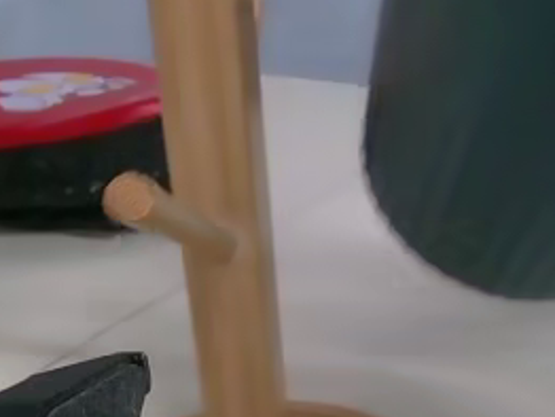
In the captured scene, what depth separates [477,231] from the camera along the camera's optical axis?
0.517 ft

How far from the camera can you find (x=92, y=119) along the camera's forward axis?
0.488m

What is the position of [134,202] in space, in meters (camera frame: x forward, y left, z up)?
(0.154, 0.025, 0.001)

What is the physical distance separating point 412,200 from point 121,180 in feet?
0.180

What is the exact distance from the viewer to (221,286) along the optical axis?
217mm

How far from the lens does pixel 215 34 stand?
19.8 cm

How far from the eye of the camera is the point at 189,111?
0.203 m

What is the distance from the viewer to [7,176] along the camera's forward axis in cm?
49.3

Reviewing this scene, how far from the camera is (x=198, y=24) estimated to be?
7.71 inches

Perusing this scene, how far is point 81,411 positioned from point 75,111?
437mm

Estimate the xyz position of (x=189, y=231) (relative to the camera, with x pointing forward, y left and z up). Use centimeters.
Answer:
(18.4, 1.9, -0.5)

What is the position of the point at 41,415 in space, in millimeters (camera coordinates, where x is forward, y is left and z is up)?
(75, 21, -19)

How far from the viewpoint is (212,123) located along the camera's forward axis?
204 mm

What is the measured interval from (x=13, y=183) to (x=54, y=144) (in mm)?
34

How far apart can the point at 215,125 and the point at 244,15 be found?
26 mm

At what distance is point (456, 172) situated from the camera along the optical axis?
14.9 centimetres
